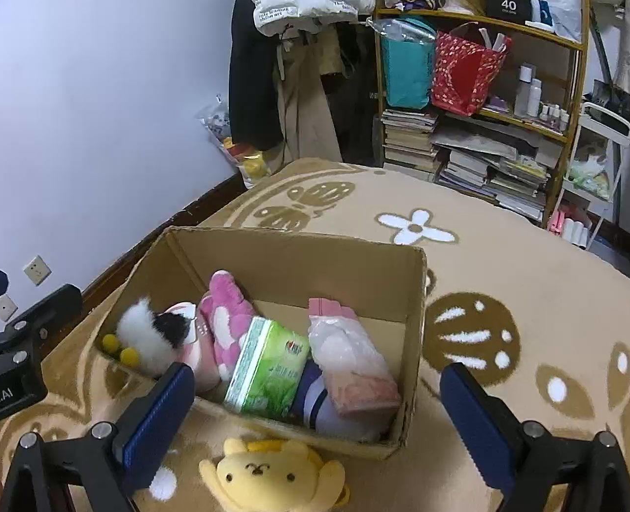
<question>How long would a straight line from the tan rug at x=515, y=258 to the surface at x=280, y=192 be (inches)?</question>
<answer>Around 16 in</answer>
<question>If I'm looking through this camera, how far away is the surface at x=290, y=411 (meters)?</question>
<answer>Around 0.22 m</answer>
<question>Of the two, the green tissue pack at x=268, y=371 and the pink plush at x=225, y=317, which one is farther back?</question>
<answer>The pink plush</answer>
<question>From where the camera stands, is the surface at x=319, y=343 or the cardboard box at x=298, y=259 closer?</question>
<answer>The surface at x=319, y=343</answer>
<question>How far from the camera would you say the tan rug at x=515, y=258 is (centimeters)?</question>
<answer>Around 34 cm</answer>
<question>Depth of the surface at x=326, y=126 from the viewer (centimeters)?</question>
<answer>Around 106 cm</answer>
